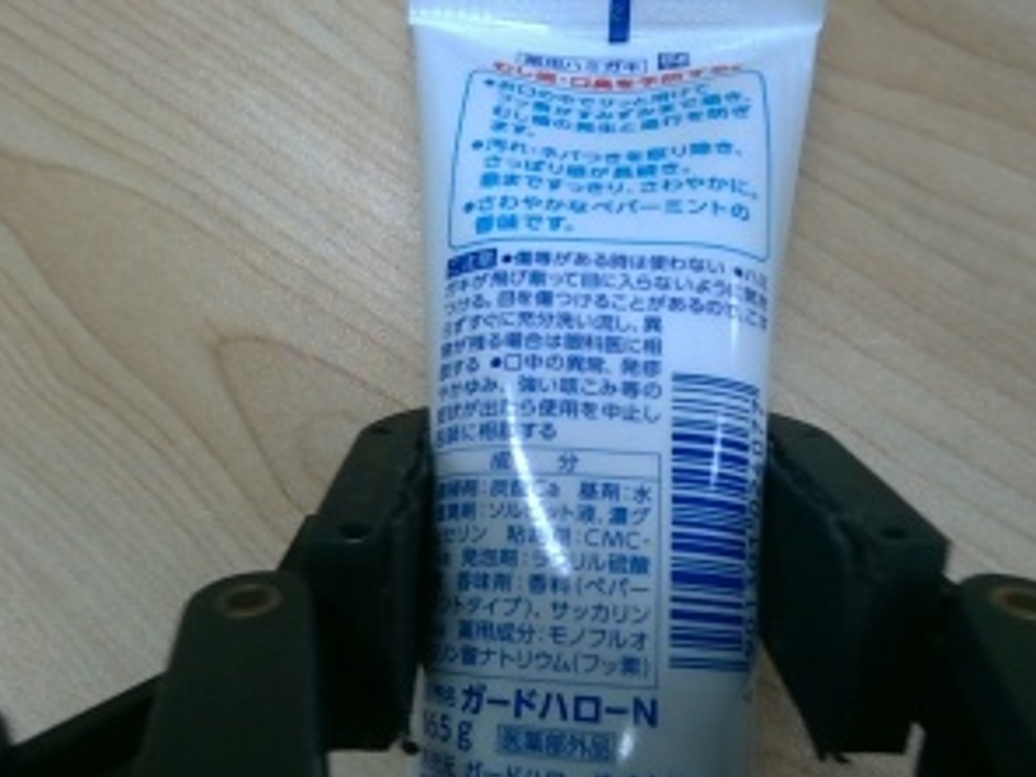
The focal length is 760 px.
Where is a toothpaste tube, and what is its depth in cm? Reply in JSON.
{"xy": [610, 110], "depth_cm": 9.1}
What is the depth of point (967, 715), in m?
0.061
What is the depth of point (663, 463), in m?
0.078
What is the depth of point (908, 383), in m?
0.112
